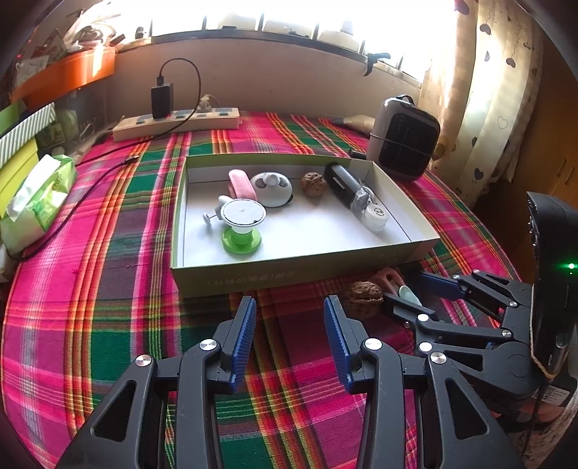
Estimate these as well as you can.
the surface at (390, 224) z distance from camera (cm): 24.6
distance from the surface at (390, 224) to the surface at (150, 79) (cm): 59.9
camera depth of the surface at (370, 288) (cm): 15.0
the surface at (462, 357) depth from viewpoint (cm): 8.1
